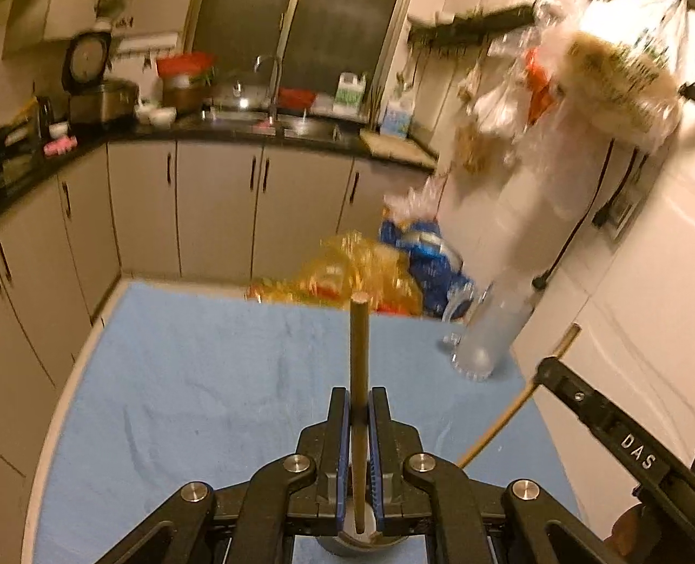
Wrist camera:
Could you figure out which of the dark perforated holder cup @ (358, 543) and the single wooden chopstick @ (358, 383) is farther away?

the dark perforated holder cup

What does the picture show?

A black gripper is positioned around an upright wooden stick above a blue-covered surface in a kitchen, with cabinets, a sink and plastic bags around it.

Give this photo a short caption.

Gripper at a wooden stick in a kitchen

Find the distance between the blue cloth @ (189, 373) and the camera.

15.3 inches

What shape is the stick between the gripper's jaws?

It is long, thin and straight, like a slender rod.

